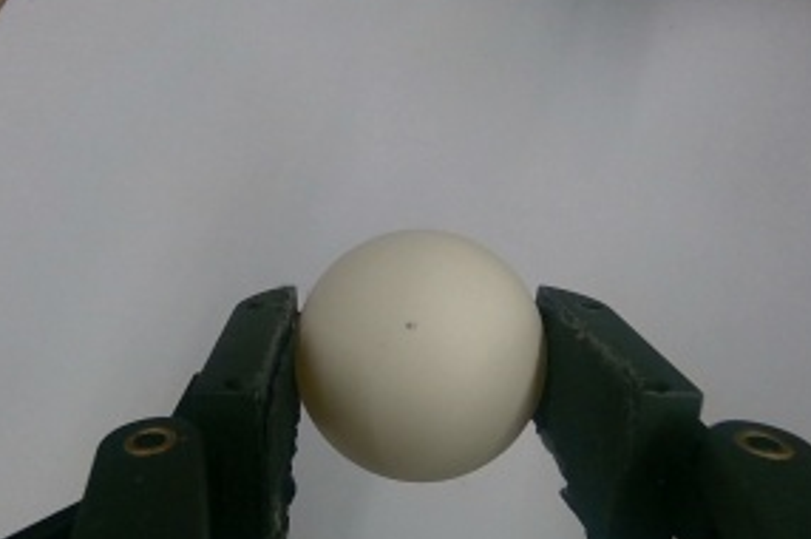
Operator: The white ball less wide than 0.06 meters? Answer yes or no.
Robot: Yes.
